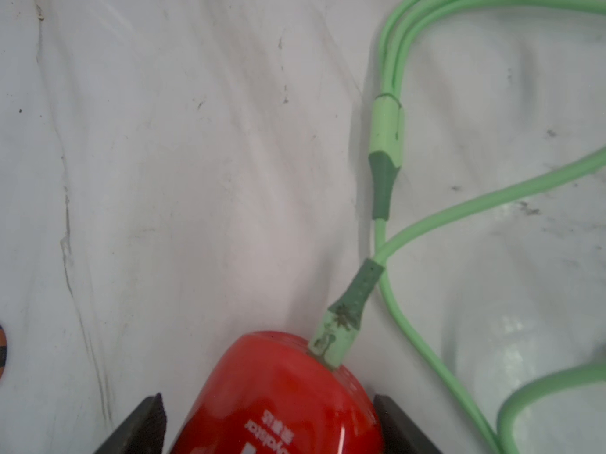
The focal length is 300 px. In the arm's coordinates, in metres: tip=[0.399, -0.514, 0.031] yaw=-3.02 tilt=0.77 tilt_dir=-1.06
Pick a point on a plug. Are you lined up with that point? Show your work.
Plug: pixel (341, 324)
Where the gripper would land, going straight down: (269, 414)
Gap right in the picture: about 0.026 m
Gap up in the picture: about 0.026 m
Picture right, in the arm's axes = (cos(yaw), sin(yaw)) = (cos(-3.02), sin(-3.02)) = (-0.993, -0.121)
Picture up, in the arm's axes = (-sin(yaw), cos(yaw)) = (0.121, -0.993)
Move = gap right * picture right + gap up * picture up = 0.026 * (-0.993, -0.121) + 0.026 * (0.121, -0.993) = (-0.023, -0.029) m
Target = tip + move = (0.399, -0.514) + (-0.023, -0.029) = (0.376, -0.543) m
Distance to move = sqrt((-0.023)^2 + (-0.029)^2) = 0.037 m
Lined up (within 0.02 m)? 0.037 >= 0.02, so no
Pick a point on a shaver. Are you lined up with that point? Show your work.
Shaver: pixel (275, 437)
Where the gripper would land, going straight down: (269, 414)
Gap right in the picture: about 0.010 m
Gap up in the picture: about 0.001 m
Picture right, in the arm's axes = (cos(yaw), sin(yaw)) = (cos(-3.02), sin(-3.02)) = (-0.993, -0.121)
Picture up, in the arm's axes = (-sin(yaw), cos(yaw)) = (0.121, -0.993)
Move = gap right * picture right + gap up * picture up = 0.010 * (-0.993, -0.121) + 0.001 * (0.121, -0.993) = (-0.010, -0.002) m
Target = tip + move = (0.399, -0.514) + (-0.010, -0.002) = (0.389, -0.516) m
Distance to move = sqrt((-0.010)^2 + (-0.002)^2) = 0.010 m
Lined up (within 0.02 m)? 0.010 < 0.02, so yes
